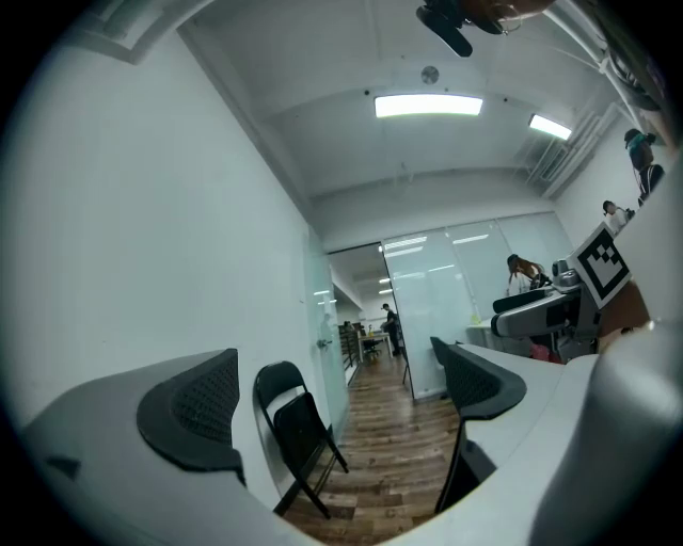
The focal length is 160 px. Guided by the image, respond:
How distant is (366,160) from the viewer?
221.9 centimetres

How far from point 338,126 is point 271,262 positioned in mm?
1965

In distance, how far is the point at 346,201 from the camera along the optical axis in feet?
9.509

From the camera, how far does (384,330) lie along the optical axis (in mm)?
4863

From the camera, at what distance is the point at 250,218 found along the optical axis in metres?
0.954

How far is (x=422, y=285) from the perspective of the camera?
2.241 meters

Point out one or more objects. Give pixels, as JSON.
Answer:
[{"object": "chair", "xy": [300, 428]}]

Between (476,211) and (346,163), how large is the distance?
2.430m

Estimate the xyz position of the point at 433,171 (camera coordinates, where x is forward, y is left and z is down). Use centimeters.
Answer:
(242.4, -161.5, -183.9)

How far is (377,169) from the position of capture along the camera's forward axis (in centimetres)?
237.3

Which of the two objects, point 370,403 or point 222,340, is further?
point 370,403

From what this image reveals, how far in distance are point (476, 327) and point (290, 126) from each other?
3.527 m

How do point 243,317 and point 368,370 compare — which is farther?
point 368,370

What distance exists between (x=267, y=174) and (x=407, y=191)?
2.465 meters

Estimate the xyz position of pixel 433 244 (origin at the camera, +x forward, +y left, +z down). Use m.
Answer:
(2.394, -1.440, -0.450)

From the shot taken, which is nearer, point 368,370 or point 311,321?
point 311,321

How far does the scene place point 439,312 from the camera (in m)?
2.061

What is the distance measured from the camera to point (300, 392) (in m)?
1.049
